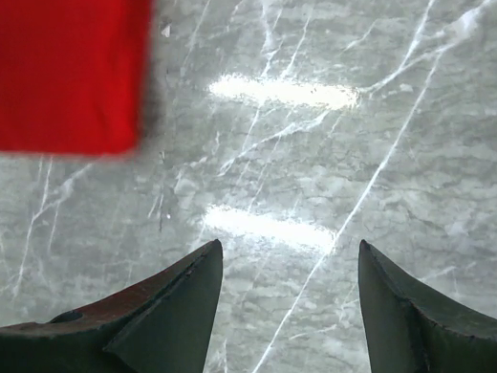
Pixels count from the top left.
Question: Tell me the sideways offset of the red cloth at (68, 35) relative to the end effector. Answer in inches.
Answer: Left 8 inches.

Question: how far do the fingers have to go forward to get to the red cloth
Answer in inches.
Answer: 9 inches.

